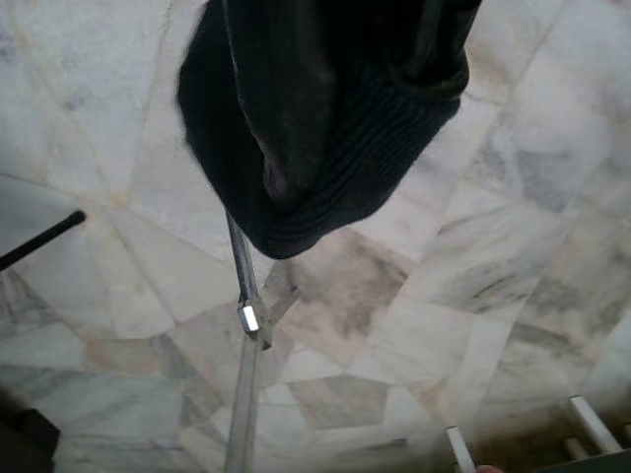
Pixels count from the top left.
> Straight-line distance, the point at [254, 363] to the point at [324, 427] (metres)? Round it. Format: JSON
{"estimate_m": 0.83}
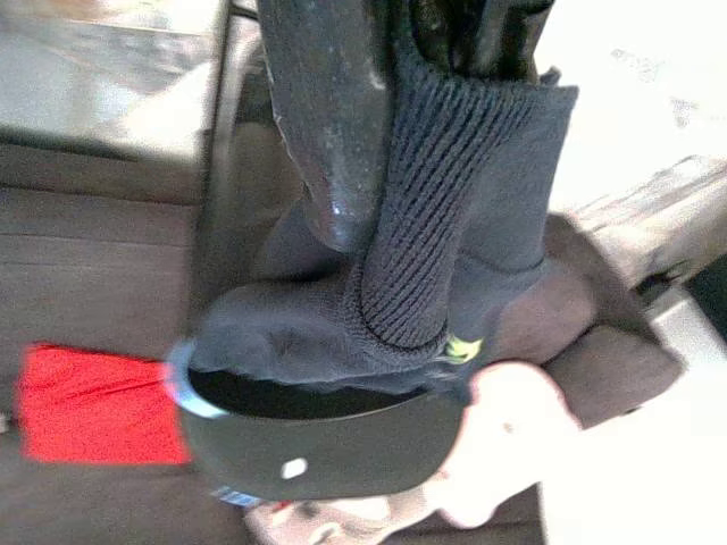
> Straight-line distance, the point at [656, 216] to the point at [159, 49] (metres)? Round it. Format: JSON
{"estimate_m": 1.29}
